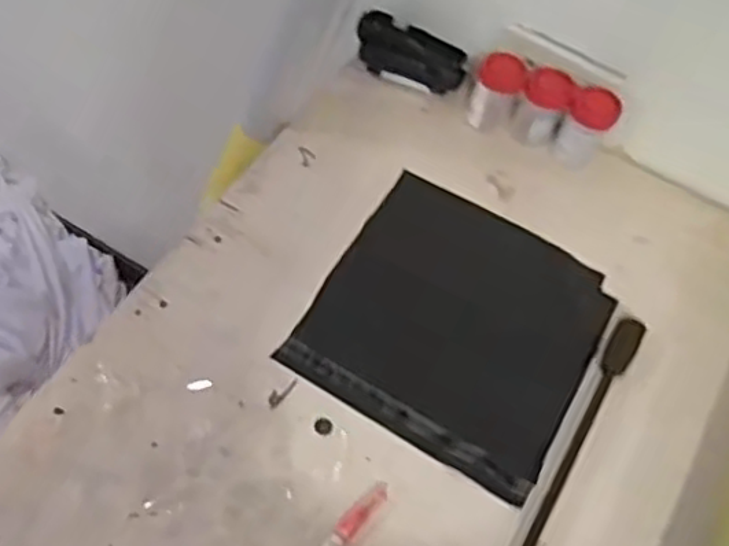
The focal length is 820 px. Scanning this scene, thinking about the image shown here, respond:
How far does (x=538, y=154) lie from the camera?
82.0cm

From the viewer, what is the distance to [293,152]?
76.9 centimetres

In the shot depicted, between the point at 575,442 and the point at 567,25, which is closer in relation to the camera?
the point at 575,442

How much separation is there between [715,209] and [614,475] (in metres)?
0.313

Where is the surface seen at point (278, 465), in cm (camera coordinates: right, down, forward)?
(-6.6, 14.0, 59.6)

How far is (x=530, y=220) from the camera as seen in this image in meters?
0.780

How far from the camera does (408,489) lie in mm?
606

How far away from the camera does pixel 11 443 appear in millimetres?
557

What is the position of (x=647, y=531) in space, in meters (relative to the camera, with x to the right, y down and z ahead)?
(0.199, 0.186, 0.625)

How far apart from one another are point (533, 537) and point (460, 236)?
0.284 m

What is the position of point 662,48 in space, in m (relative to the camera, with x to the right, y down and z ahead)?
(0.253, -0.196, 0.754)

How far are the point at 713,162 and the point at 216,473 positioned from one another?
519 millimetres

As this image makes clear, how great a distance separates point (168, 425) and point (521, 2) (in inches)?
19.30

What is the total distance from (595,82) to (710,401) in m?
0.297

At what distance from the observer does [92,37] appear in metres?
1.629

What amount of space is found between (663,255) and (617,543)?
27.7 cm

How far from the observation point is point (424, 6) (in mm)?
795

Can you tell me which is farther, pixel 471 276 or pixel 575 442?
pixel 471 276

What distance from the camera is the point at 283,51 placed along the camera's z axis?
0.706m

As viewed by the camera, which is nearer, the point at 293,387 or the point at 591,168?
the point at 293,387

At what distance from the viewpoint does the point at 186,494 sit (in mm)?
571
